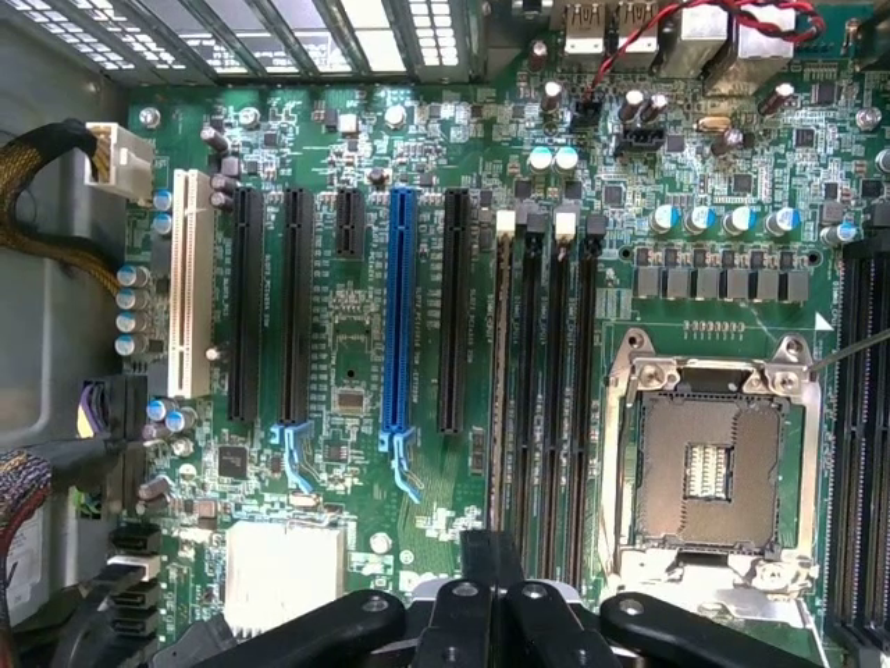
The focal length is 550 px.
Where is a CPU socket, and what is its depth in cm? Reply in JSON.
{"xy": [709, 465], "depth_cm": 20.1}
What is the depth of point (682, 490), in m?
0.202
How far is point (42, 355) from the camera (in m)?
0.193
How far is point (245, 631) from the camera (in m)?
0.213
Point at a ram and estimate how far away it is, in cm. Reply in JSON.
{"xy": [497, 388], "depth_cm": 20.6}
